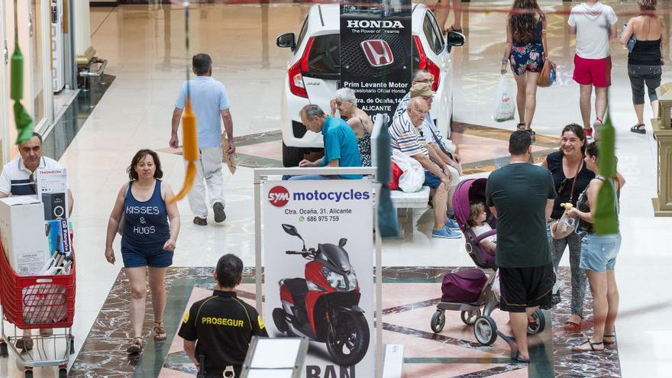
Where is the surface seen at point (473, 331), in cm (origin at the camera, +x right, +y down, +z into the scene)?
(103, 107, 1755)

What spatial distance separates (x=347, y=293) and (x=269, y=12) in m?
37.0

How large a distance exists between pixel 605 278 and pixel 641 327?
1295 mm

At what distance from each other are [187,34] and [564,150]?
436 inches

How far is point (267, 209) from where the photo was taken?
1399 cm

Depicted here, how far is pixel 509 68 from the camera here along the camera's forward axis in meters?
37.9

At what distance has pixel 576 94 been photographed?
3375cm

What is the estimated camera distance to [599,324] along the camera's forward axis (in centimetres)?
1672

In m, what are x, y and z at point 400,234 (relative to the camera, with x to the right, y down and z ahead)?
(0.62, 0.43, 22.25)

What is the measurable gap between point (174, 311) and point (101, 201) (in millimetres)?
5941

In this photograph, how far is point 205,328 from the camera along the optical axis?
12305mm

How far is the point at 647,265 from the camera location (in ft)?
66.7

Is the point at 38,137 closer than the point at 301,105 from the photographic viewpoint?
Yes

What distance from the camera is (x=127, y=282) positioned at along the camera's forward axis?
19844 mm

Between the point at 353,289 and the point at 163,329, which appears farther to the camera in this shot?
the point at 163,329

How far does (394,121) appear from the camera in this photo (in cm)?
2161

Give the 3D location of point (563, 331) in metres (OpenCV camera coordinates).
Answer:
(1.71, 1.07, 17.52)

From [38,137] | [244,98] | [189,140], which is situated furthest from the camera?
[244,98]

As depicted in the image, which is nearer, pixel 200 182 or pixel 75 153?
pixel 200 182

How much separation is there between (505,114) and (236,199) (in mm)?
4931

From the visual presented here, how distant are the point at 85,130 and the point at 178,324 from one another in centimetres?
1250

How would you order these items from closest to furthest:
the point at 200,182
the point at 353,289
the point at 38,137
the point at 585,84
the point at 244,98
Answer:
1. the point at 353,289
2. the point at 38,137
3. the point at 200,182
4. the point at 585,84
5. the point at 244,98

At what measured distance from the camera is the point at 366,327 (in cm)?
1415
